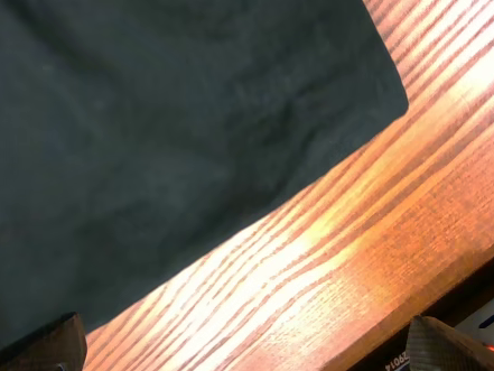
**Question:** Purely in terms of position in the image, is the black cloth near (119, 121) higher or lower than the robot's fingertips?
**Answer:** Higher.

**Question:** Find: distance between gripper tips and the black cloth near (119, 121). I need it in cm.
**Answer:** Roughly 14.5 centimetres.

